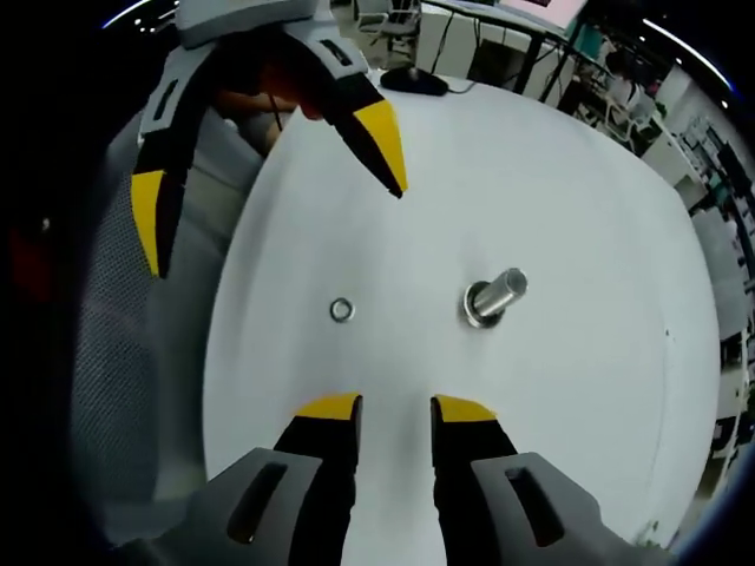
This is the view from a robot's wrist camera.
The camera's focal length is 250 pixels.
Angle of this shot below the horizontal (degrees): 70
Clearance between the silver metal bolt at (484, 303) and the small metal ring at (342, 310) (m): 0.08
